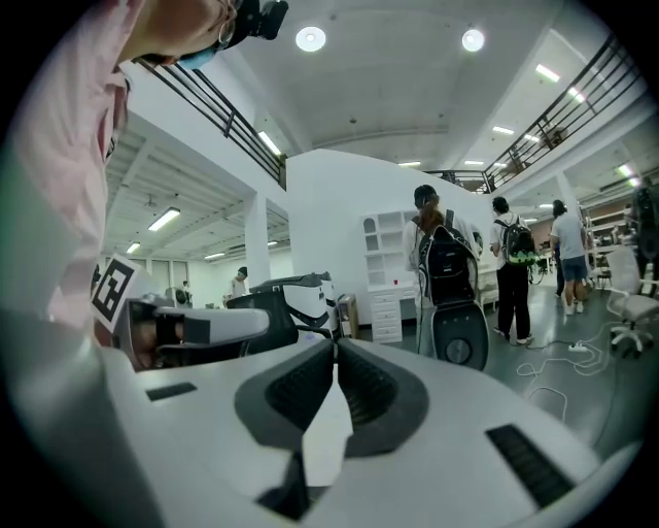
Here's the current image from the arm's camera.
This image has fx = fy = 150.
**Question:** Can you tell if the spot at (388, 189) is more than 2 m away from the camera? Answer yes or no.
**Answer:** yes

**Question:** Which of the spot at (330, 218) and the spot at (226, 246) is at the front, depth-wise?
**Answer:** spot at (330, 218)

**Question:** I'd like to know the distance between the spot at (330, 218) and the spot at (425, 176). (Unit: meters)
**Answer:** 1.93

**Question:** the depth at the spot at (425, 176)? (Unit: meters)
**Answer:** 2.39

**Question:** How far away does the spot at (434, 136) sit from the point where this was shot? (Unit: meters)
**Answer:** 4.51

